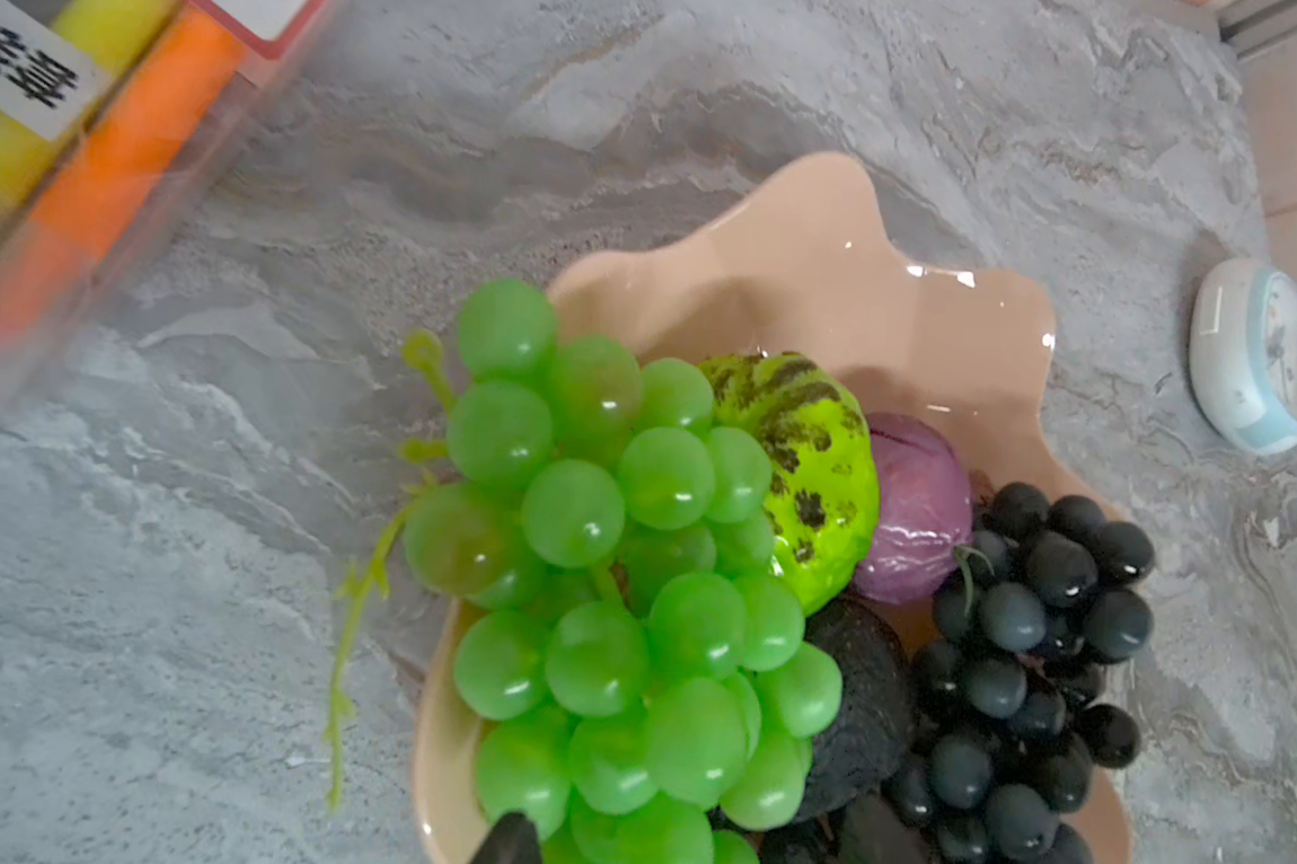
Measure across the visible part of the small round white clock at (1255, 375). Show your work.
Real size ≈ 10.5 cm
Edges: (1255, 261), (1255, 453)
Size in pixels = 453 − 261 = 192 px
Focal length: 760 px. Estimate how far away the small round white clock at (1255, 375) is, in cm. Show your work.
Distance from the camera = focal length × real size ÷ size in pixels = 760 × 10.5 ÷ 192 = 41.6 cm
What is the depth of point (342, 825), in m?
0.194
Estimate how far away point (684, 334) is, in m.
0.223
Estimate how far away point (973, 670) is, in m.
0.225
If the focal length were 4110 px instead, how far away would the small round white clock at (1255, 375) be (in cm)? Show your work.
Distance from the camera = focal length × real size ÷ size in pixels = 4110 × 10.5 ÷ 192 = 224.8 cm
